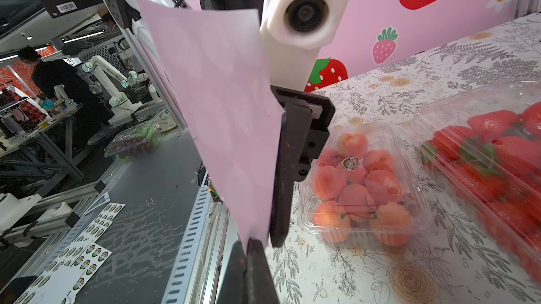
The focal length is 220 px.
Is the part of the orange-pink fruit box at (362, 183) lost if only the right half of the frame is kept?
No

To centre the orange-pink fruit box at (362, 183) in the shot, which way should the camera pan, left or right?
Right

